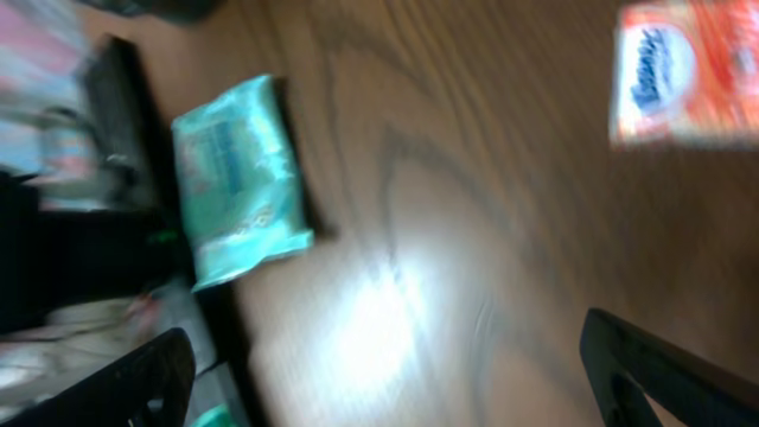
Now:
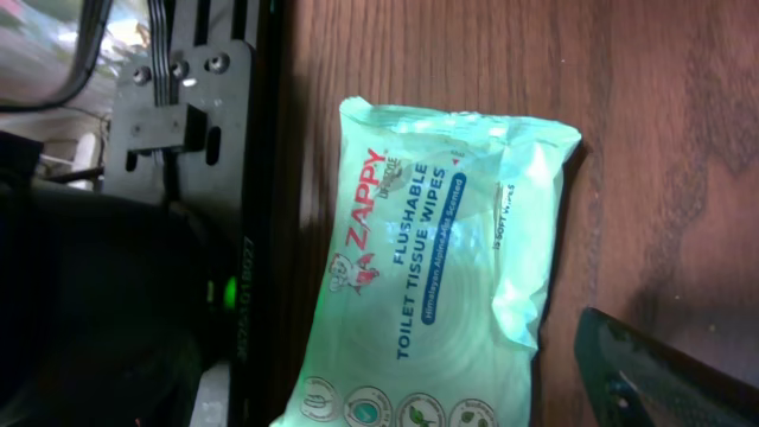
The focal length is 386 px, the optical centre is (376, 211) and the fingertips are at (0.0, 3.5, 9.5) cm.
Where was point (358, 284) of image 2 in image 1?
[201, 191]
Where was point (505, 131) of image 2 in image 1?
[234, 94]
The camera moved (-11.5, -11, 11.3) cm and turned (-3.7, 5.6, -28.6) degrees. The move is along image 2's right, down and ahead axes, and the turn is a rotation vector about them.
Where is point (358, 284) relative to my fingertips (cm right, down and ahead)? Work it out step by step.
Same point in image 1: (201, 191)
Lens distortion: small
Corrected for the turn = (201, 191) rotated by (3.7, -5.6, 28.6) degrees = (192, 69)
Parallax in y = 69 - 284 = -215 px
Pixels from centre = 69 - 211 = -142 px
Depth = (focal length · move down - pixels from centre · move ahead) / parallax = (386 · (-11) - (-142) · 11.3) / (-215) = (-4246 - (-1604.6)) / (-215) = -2641.4 / (-215) = 12.3 cm
Right of the camera = (x - centre x) · depth / focal length = (358 - 376) · 12.3 / 386 = -0.6 cm
Down from the camera = (y - centre y) · depth / focal length = (284 - 211) · 12.3 / 386 = 2.3 cm
Offset = (right, down, depth) - fingertips = (-0.6, 2.3, 12.3) - (0.0, 3.5, 9.5) = (-0.6, -1.2, 2.8) cm
Between the fingers? no
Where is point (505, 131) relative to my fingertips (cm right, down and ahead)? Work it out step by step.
Same point in image 1: (234, 94)
Lens distortion: small
Corrected for the turn = (234, 94) rotated by (3.7, -5.6, 28.6) degrees = (272, -5)
Parallax in x = 272 - 505 = -233 px
Pixels from centre = 272 - 376 = -104 px
Depth = (focal length · move right - pixels from centre · move ahead) / parallax = (386 · (-11.5) - (-104) · 11.3) / (-233) = (-4439 - (-1175.2)) / (-233) = -3263.8 / (-233) = 14.0 cm
Right of the camera = (x - centre x) · depth / focal length = (505 - 376) · 14.0 / 386 = 4.7 cm
Down from the camera = (y - centre y) · depth / focal length = (131 - 211) · 14.0 / 386 = -2.9 cm
Offset = (right, down, depth) - fingertips = (4.7, -2.9, 14.0) - (0.0, 3.5, 9.5) = (4.7, -6.4, 4.5) cm
Between the fingers? no
